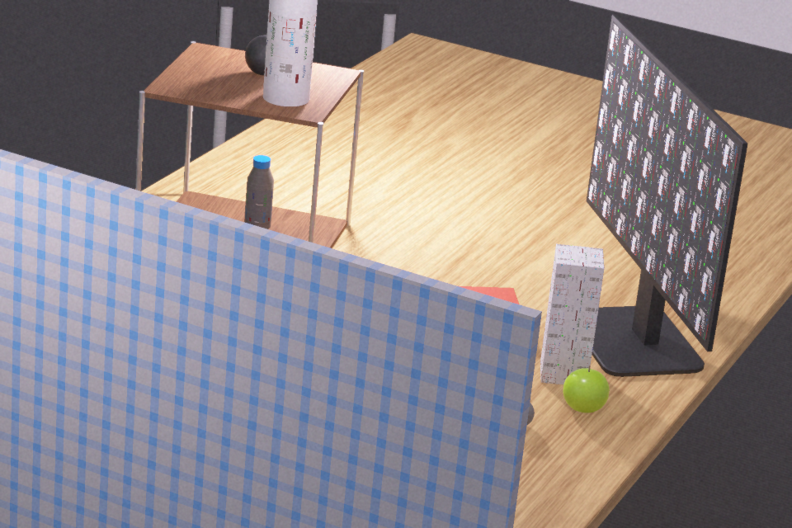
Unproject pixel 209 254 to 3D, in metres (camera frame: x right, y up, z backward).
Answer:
(-0.229, 0.012, -2.666)

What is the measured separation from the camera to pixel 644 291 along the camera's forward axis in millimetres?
3445

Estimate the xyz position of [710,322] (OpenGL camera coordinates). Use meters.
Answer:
(0.461, -0.086, -3.178)

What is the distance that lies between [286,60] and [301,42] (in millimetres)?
38

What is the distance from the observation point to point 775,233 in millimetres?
3929

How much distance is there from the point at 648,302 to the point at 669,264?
0.13 m

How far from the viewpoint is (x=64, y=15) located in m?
7.27

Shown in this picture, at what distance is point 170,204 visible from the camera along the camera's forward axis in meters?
2.68

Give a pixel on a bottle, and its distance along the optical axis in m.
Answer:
(259, 193), 3.687 m

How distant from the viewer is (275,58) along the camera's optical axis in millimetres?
3465

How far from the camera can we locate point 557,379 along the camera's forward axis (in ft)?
10.91

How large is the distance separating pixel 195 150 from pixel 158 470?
140.04 inches

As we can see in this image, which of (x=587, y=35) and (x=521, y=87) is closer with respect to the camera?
(x=521, y=87)

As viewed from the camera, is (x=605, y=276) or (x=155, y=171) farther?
(x=155, y=171)

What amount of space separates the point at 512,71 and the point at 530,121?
0.28 m

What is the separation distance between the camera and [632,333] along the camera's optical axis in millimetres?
3488

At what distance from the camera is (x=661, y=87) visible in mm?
3328

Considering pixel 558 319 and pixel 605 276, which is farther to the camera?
pixel 605 276
